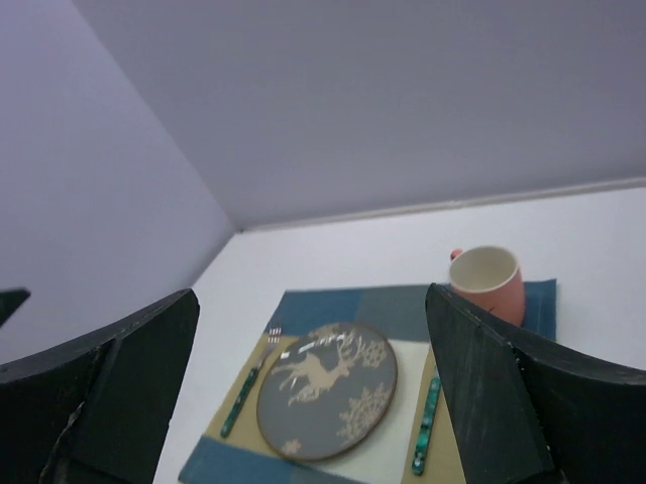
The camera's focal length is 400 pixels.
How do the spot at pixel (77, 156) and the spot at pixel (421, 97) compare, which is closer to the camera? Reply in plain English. The spot at pixel (421, 97) is in front.
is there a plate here Yes.
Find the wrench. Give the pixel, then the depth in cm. No wrench in view, so I can't say.
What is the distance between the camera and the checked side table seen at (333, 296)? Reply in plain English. No checked side table in view, so I can't say.
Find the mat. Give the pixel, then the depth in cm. (333, 308), 69.6 centimetres
